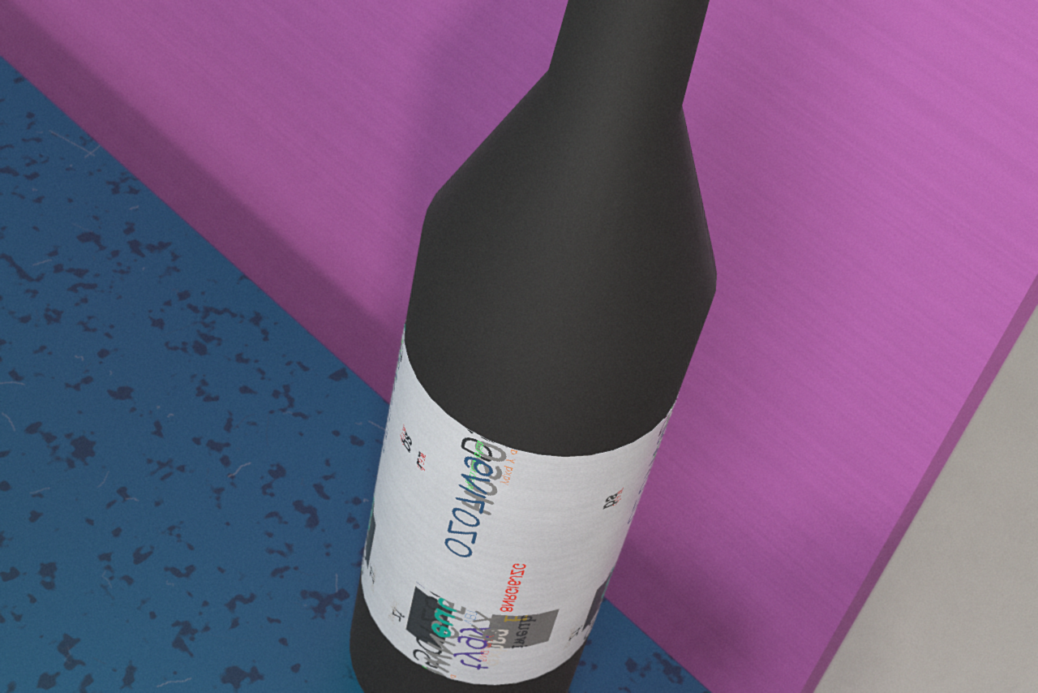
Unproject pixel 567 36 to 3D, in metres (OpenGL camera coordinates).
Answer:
(0.011, 0.068, -0.362)

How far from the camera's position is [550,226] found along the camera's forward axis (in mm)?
379

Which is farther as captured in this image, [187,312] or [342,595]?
[187,312]

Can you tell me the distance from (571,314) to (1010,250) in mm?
154

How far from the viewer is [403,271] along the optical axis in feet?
2.26

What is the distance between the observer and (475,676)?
0.49 metres

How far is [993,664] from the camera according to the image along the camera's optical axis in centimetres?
155.9

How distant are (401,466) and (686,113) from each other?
161 millimetres

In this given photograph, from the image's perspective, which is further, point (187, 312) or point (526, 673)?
point (187, 312)

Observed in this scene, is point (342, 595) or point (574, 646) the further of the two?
point (342, 595)

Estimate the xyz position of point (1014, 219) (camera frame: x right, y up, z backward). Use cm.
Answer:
(13.9, 3.6, -46.3)

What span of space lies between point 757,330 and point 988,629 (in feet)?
3.70

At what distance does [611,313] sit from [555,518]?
0.07 meters

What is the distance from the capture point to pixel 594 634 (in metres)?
0.56

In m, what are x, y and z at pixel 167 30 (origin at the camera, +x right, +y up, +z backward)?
(-0.157, 0.141, -0.735)

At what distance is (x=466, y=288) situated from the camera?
0.39 meters

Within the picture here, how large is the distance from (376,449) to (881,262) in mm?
200

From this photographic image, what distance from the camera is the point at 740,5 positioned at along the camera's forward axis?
1.633ft

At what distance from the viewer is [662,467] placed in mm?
627

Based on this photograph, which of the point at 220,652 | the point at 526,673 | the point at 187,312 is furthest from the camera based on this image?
the point at 187,312

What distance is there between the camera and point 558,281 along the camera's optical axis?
0.38 m

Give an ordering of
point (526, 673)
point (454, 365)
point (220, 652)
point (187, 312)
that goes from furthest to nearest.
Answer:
point (187, 312) → point (220, 652) → point (526, 673) → point (454, 365)

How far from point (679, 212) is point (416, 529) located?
0.419 feet
